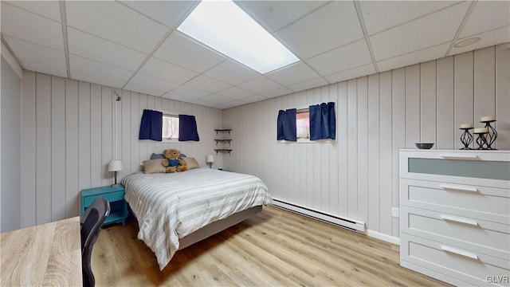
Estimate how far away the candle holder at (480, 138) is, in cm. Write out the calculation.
Edges: (480, 127), (480, 149)
Physical size ≈ 22.2 cm
Size in pixels = 149 - 127 = 22 px
Focal length ≈ 170 px
Distance from the camera = focal length × physical size / size in pixels = 170 × 22.2 / 22 = 171.5 cm
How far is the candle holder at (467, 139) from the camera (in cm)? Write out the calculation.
Edges: (466, 127), (467, 149)
Physical size ≈ 24.2 cm
Size in pixels = √((467 - 466)² + (149 - 127)²) = 22 px
Distance from the camera = focal length × physical size / size in pixels = 170 × 24.2 / 22 = 187.0 cm
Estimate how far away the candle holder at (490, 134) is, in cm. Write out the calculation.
Edges: (487, 116), (491, 149)
Physical size ≈ 34.0 cm
Size in pixels = √((491 - 487)² + (149 - 116)²) = 33 px
Distance from the camera = focal length × physical size / size in pixels = 170 × 34.0 / 33 = 175.2 cm
